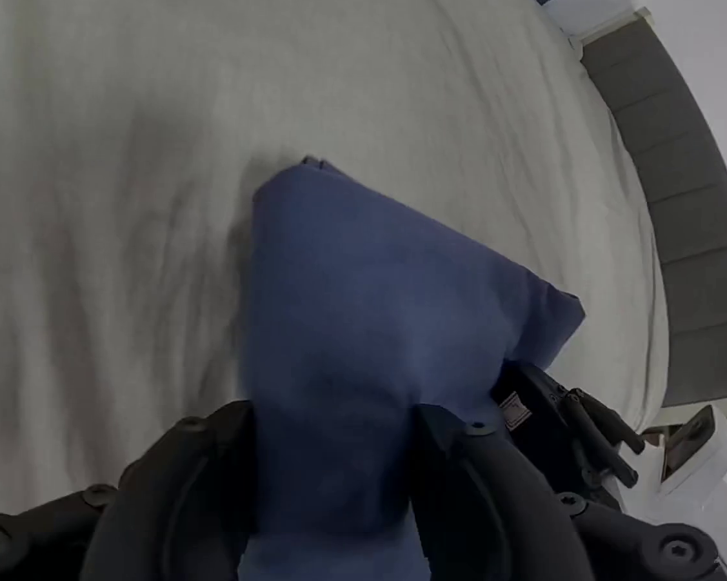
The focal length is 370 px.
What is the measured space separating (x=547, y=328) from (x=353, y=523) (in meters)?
0.159

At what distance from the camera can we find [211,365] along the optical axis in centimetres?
11.4

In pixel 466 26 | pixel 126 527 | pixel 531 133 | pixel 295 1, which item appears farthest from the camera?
pixel 531 133

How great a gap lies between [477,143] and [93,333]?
0.900 ft

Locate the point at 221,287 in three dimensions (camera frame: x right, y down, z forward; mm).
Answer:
(-48, 0, 120)

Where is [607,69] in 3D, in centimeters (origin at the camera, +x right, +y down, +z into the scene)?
(77.3, -64.9, 83.5)

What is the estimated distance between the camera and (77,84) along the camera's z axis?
0.287 ft

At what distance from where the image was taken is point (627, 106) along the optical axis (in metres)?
0.783

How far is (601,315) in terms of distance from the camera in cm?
42.9

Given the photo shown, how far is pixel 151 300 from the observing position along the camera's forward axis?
4.05 inches

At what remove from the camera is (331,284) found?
0.107m

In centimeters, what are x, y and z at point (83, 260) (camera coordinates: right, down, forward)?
(-8.4, -0.7, 8.9)

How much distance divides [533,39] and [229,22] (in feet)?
2.021

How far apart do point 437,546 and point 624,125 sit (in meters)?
1.124

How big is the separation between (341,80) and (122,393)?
175mm

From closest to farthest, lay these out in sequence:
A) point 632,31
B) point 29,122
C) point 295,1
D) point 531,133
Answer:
point 29,122 → point 295,1 → point 531,133 → point 632,31

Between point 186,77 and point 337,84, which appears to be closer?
point 186,77

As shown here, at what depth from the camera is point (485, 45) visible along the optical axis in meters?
0.327

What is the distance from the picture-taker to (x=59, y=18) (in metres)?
0.079

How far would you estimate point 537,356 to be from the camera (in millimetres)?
209

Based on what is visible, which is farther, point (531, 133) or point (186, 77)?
point (531, 133)

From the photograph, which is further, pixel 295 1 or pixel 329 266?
pixel 295 1
